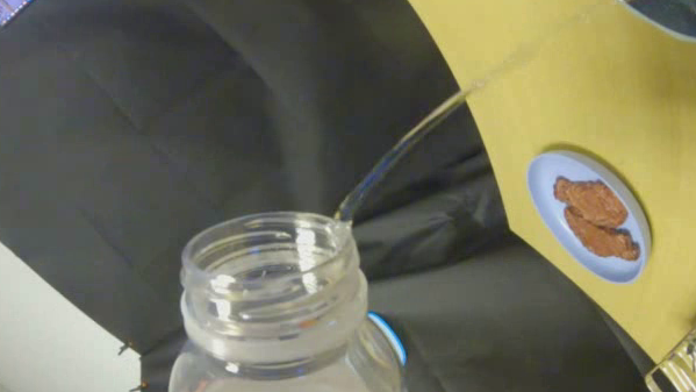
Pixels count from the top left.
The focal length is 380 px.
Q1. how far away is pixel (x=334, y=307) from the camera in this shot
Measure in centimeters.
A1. About 7.5 cm.

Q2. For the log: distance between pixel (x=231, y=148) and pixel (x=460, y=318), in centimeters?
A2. About 81.4 cm.

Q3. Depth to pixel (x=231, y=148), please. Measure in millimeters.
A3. About 1086 mm.

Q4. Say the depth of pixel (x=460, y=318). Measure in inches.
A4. About 27.3 in.

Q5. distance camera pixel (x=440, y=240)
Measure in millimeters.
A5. About 880 mm.

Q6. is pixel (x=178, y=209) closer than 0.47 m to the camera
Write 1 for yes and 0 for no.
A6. 0

